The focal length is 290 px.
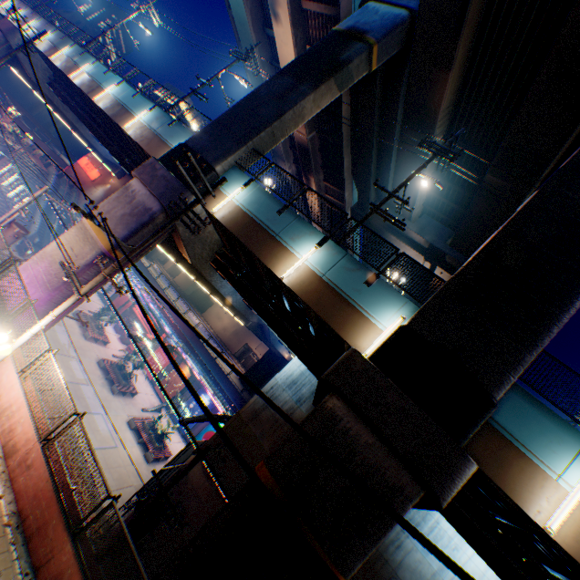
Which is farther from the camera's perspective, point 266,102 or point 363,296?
point 266,102

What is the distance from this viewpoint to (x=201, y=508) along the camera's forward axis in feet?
53.6

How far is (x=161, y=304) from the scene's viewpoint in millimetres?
36985

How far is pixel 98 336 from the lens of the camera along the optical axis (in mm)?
29847

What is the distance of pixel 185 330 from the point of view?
34.9 metres

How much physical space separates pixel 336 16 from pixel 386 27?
5559 mm

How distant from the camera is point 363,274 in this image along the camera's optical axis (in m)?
10.7

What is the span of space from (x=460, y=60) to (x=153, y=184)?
57.6 feet

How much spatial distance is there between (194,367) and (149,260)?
117ft

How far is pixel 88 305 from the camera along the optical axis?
34.9 m

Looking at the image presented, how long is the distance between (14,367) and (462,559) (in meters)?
19.9

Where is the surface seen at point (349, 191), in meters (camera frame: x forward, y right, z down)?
(33.83, 6.90, -11.43)

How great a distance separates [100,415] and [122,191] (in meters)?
17.6

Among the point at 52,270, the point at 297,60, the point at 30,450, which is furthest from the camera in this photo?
the point at 297,60

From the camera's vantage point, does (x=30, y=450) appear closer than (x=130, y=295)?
Yes

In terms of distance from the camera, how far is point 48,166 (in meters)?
39.9

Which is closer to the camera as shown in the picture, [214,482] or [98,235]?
[98,235]

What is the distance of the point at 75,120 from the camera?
33.9 meters

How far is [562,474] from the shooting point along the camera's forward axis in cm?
731

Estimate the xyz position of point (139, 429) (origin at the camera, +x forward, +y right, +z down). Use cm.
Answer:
(2387, -1231, 1149)

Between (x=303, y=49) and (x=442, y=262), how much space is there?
20887 millimetres

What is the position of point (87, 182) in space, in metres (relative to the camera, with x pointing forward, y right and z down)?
(44.02, -30.59, -16.11)

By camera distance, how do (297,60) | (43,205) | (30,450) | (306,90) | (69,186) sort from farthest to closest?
(69,186)
(43,205)
(297,60)
(306,90)
(30,450)
